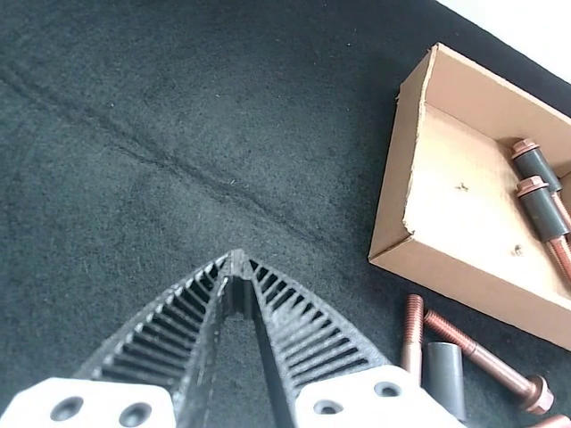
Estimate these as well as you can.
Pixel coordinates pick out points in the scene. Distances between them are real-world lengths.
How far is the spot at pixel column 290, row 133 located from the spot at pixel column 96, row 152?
roughly 12.4 cm
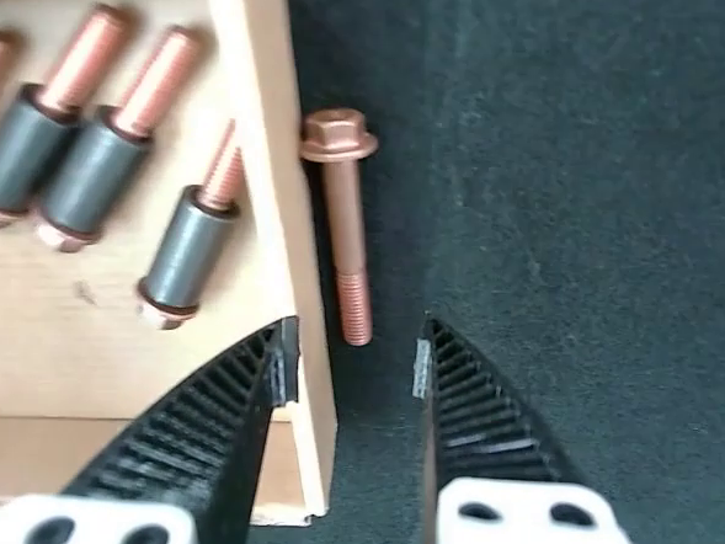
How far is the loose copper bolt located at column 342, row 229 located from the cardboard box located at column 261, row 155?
roughly 4.8 cm
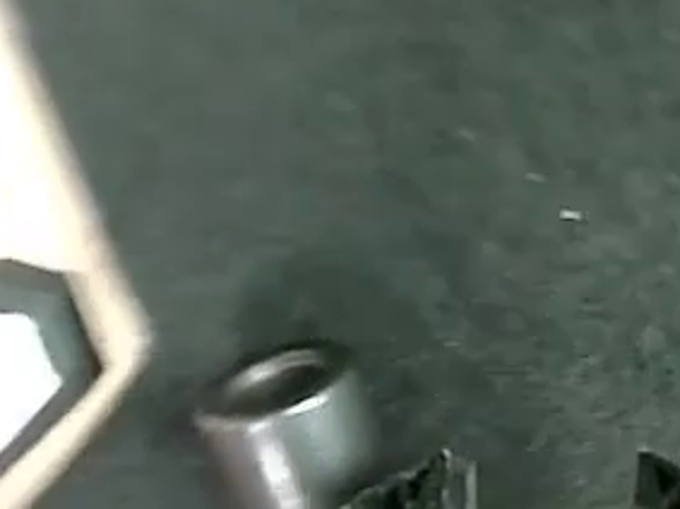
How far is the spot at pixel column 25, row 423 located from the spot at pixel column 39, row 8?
roughly 5.3 cm
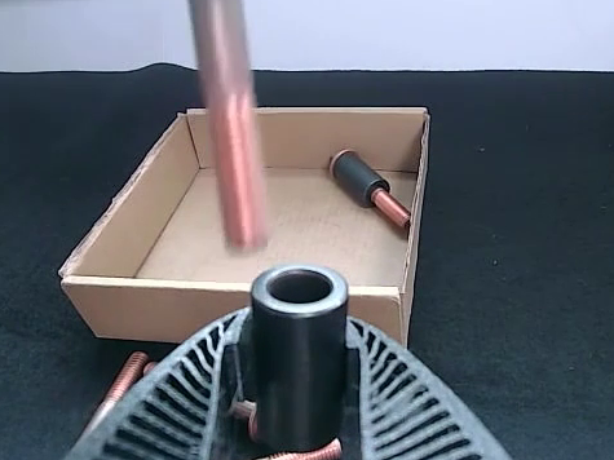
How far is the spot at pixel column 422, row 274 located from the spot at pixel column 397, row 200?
roughly 5.9 cm
